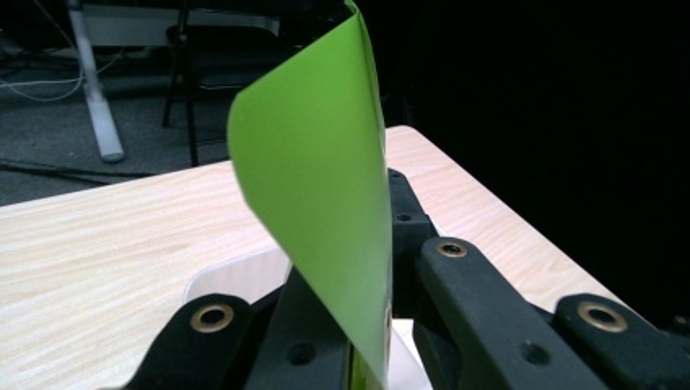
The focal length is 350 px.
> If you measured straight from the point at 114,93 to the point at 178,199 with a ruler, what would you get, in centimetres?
148.2 cm
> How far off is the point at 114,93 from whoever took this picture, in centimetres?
155.0 cm
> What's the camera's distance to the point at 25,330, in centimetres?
27.6 cm
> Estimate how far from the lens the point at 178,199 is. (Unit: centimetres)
40.7 cm
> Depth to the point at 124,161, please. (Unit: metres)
1.278 m
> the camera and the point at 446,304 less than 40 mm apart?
no
